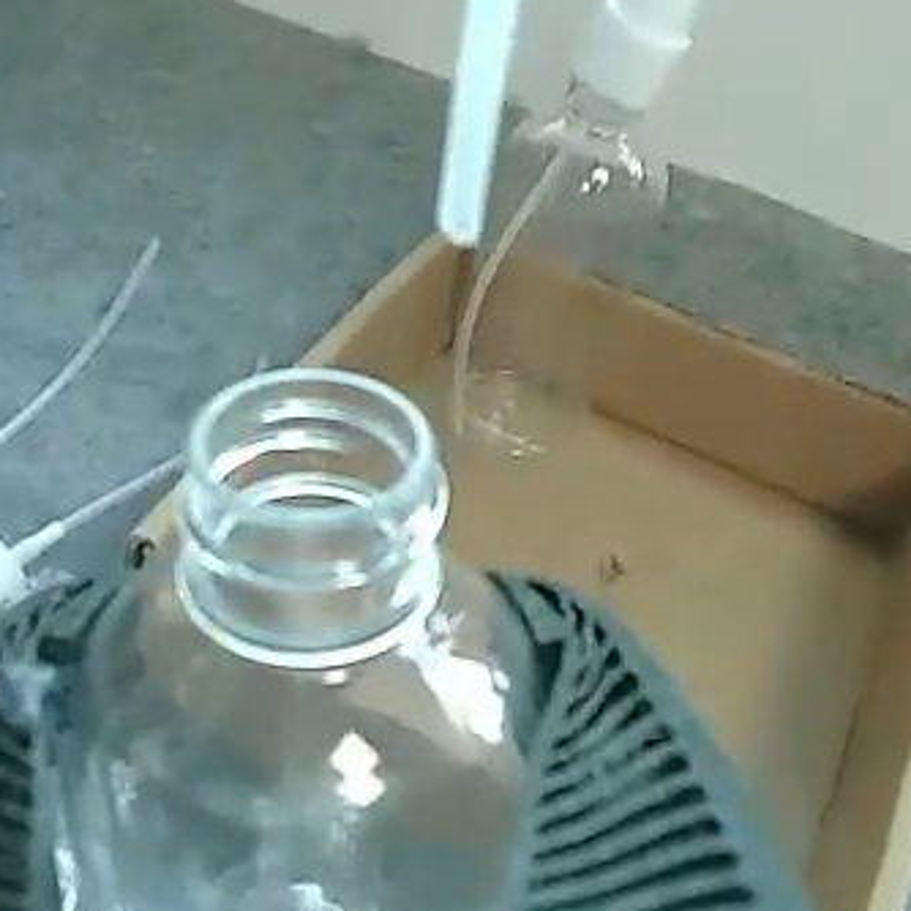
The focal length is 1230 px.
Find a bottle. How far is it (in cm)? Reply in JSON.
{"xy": [301, 729], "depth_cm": 10.3}
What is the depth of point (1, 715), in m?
0.099
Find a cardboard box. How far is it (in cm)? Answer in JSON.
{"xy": [778, 519], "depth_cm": 32.8}
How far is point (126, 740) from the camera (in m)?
0.104
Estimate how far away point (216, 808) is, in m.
0.104
